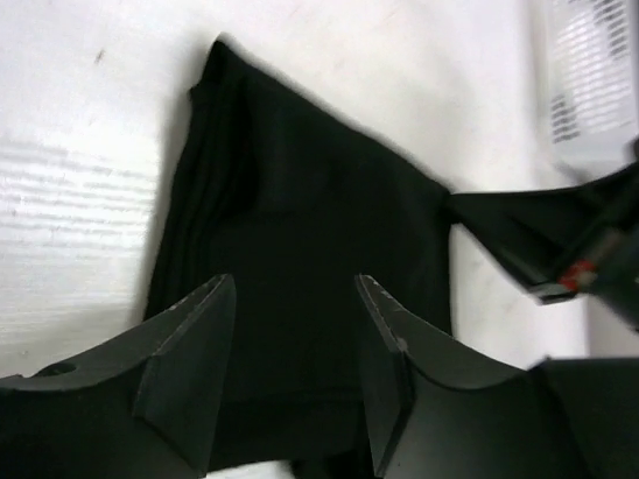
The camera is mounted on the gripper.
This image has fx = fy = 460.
I'm checking: the point at (x=331, y=325) further than 30 cm from the camera? (Y/N)
N.
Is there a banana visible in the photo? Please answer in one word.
No
Which has the larger distance to the camera, the point at (x=422, y=176) or the point at (x=372, y=314)?
The farther one is the point at (x=422, y=176).
which is deeper the shirt at pixel (x=302, y=205) or the point at (x=517, y=34)
The point at (x=517, y=34) is the more distant one.
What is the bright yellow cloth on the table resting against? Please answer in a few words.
The cloth is black, not yellow; it rests on the pale table.
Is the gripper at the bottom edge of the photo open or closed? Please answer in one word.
Open
Ranking the point at (x=501, y=233) and the point at (x=185, y=204) by distance from the camera, which comes out farther?
Probably the point at (x=501, y=233).
